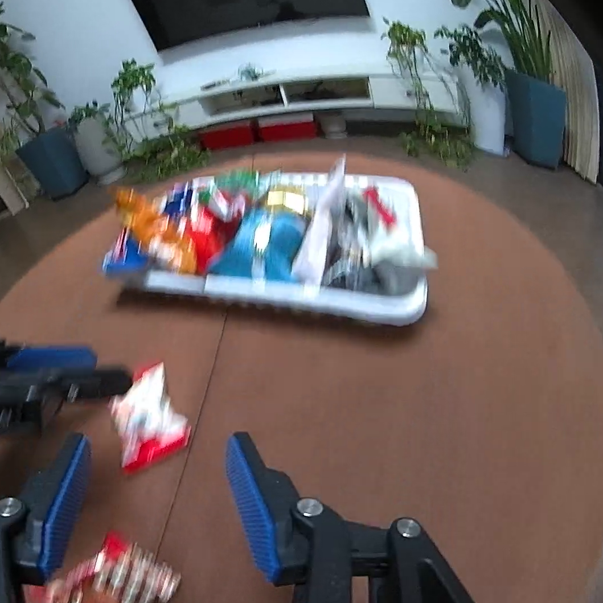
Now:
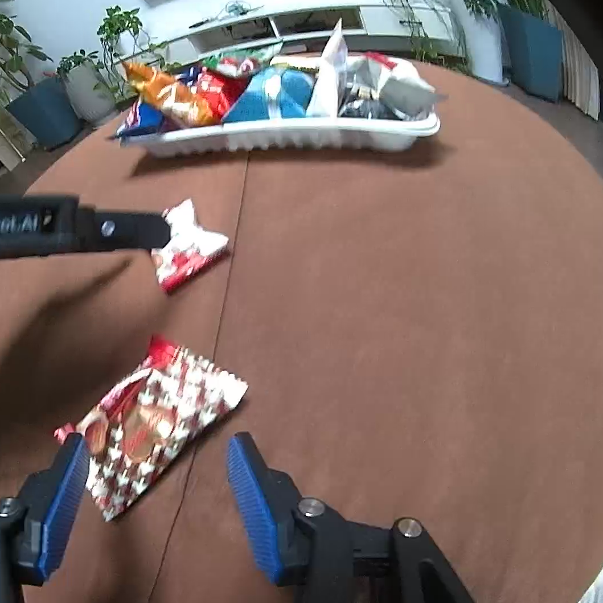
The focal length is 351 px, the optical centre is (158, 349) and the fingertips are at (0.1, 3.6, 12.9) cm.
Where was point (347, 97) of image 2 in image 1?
[336, 255]
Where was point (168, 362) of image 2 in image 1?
[119, 553]
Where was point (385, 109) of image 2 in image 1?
[372, 277]
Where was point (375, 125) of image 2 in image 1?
[358, 303]
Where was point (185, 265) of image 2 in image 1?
[145, 450]
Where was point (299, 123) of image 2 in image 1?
[281, 291]
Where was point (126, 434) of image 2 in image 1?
[85, 597]
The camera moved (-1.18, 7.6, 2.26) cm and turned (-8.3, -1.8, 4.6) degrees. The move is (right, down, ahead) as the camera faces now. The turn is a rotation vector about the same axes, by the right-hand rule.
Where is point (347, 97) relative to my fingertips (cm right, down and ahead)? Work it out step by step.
In image 1: (336, 255)
Lens distortion: too large to triangulate
Depth by eye ≈ 17.1 cm
Right of the camera ≈ 13.2 cm
Down from the camera ≈ -17.7 cm
From the fingertips = (right, down, depth) - fingertips = (13.2, -17.7, 17.1) - (0.1, 3.6, 12.9) = (13.1, -21.3, 4.2) cm
Between the fingers? no
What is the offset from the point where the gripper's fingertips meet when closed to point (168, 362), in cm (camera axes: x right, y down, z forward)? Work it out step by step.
In image 1: (119, 553)
Lens distortion: too large to triangulate
Depth by eye ≈ 15.5 cm
Right of the camera = (x - centre x) · depth / focal length = (168 - 158) · 15.5 / 351 = 0.4 cm
Down from the camera = (y - centre y) · depth / focal length = (362 - 349) · 15.5 / 351 = 0.6 cm
From the fingertips = (right, down, depth) - fingertips = (0.4, 0.6, 15.5) - (0.1, 3.6, 12.9) = (0.3, -3.0, 2.6) cm
Between the fingers? no
